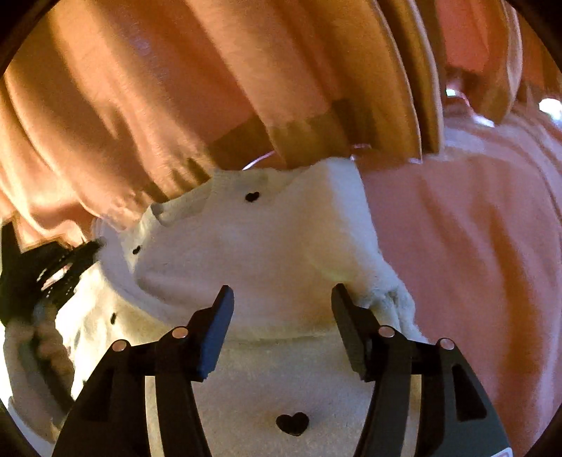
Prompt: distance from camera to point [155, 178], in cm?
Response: 32.7 centimeters

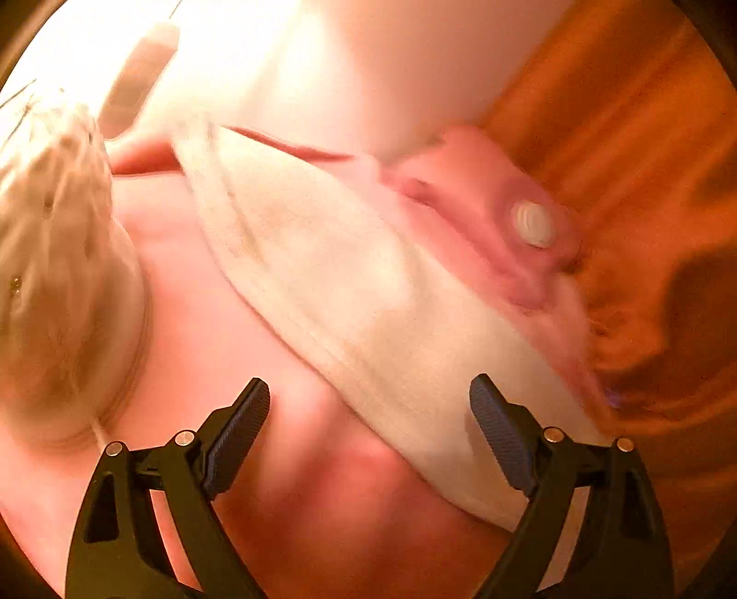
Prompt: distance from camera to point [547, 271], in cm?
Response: 26.7 centimeters

